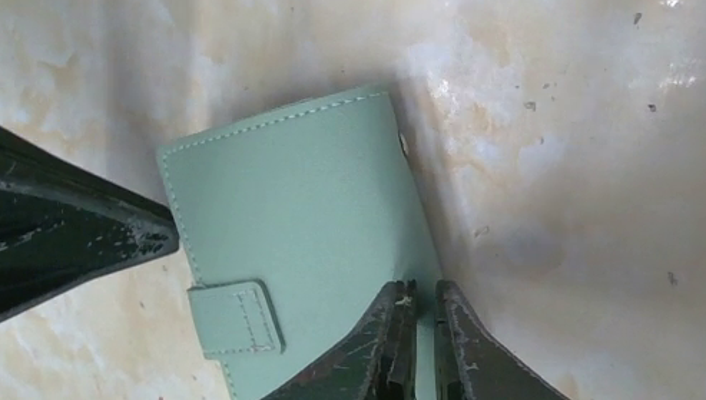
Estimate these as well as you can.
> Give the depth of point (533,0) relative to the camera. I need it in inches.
approximately 5.1 inches
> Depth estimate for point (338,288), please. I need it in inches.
approximately 6.4 inches
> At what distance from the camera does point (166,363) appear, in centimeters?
approximately 25.4 centimeters
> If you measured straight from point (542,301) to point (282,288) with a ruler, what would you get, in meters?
approximately 0.069 meters
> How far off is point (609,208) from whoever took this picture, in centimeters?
approximately 12.8 centimeters
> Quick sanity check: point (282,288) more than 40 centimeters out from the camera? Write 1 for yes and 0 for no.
0
